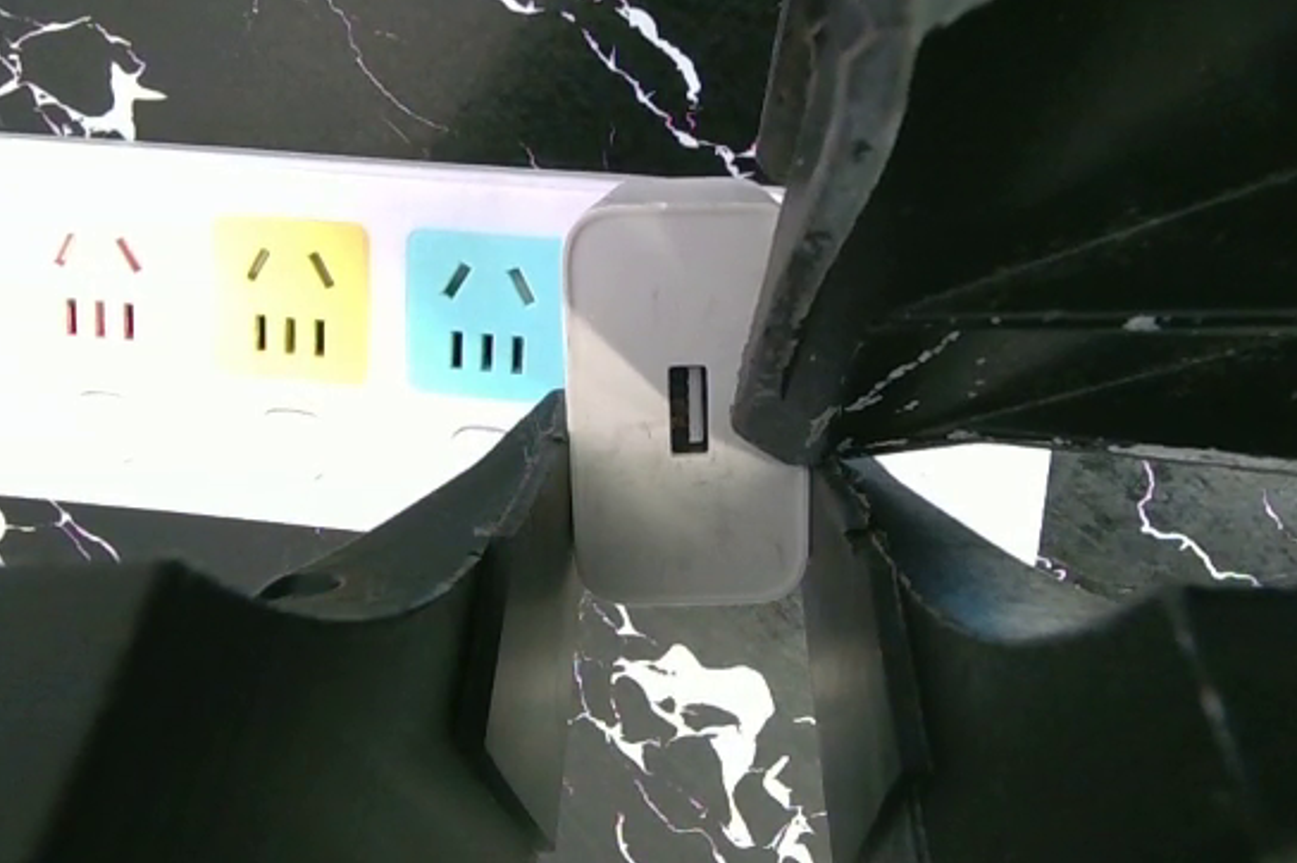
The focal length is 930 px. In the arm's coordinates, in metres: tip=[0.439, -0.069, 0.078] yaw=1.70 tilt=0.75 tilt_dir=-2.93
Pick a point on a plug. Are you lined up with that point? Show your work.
Plug: at (687, 513)
Spot straight below the gripper: (697, 427)
Error right in the image ≈ 0.000 m
Error up in the image ≈ -0.004 m
Image right, in the arm's axes = (cos(yaw), sin(yaw)) = (cos(1.70), sin(1.70)) = (-0.129, 0.992)
Image up, in the arm's axes = (-sin(yaw), cos(yaw)) = (-0.992, -0.129)
Move = error right × image right + error up × image up = 0.000 × (-0.129, 0.992) + (-0.004) × (-0.992, -0.129) = (0.004, 0.001) m
Goal = tip + move = (0.439, -0.069) + (0.004, 0.001) = (0.443, -0.068) m
Distance to move = √(0.004² + 0.001²) = 0.004 m
Lined up (within 0.02 m)? 0.004 < 0.02, so yes
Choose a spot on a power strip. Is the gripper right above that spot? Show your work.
Power strip: at (246, 334)
Spot straight below the gripper: (697, 427)
Error right in the image ≈ -0.097 m
Error up in the image ≈ 0.008 m
Image right, in the arm's axes = (cos(yaw), sin(yaw)) = (cos(1.70), sin(1.70)) = (-0.129, 0.992)
Image up, in the arm's axes = (-sin(yaw), cos(yaw)) = (-0.992, -0.129)
Move = error right × image right + error up × image up = -0.097 × (-0.129, 0.992) + 0.008 × (-0.992, -0.129) = (0.005, -0.097) m
Goal = tip + move = (0.439, -0.069) + (0.005, -0.097) = (0.444, -0.166) m
Distance to move = √(0.005² + (-0.097)²) = 0.097 m
Lined up (within 0.02 m)? 0.097 ≥ 0.02, so no
